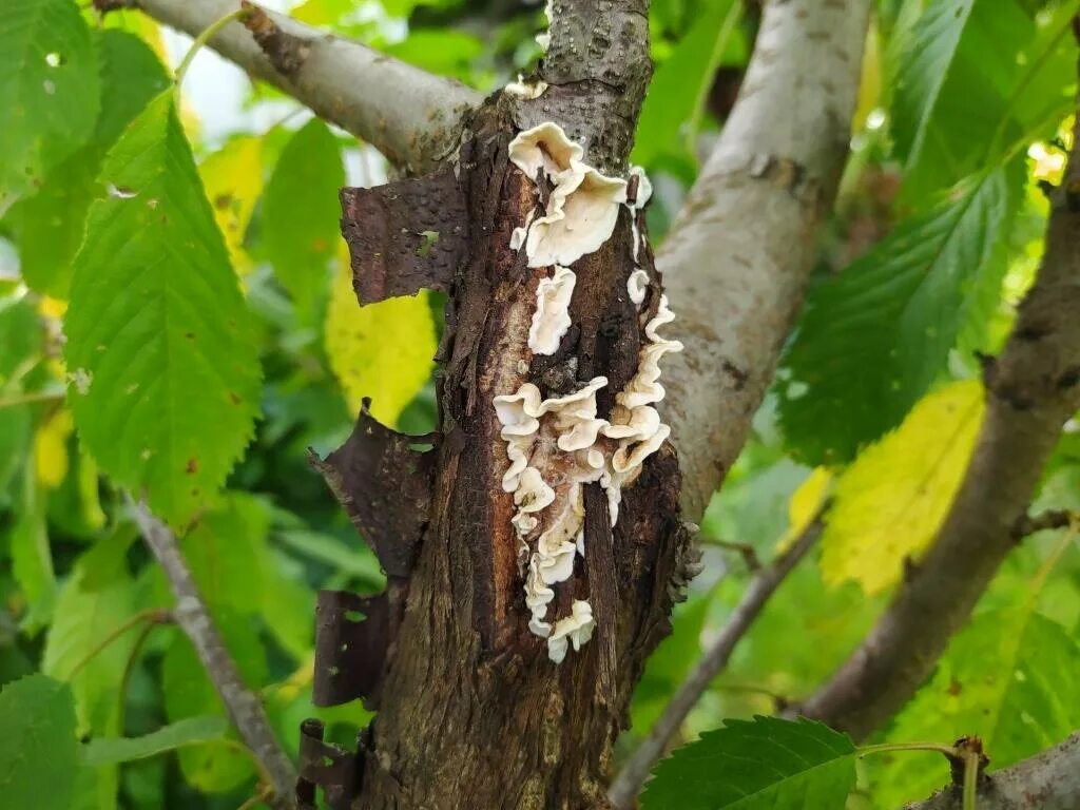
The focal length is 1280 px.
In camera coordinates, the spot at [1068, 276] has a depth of 32 cm.
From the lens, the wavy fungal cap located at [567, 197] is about 25 cm away.
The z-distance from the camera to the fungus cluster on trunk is 25 cm.
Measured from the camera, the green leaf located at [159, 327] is 29 cm away.
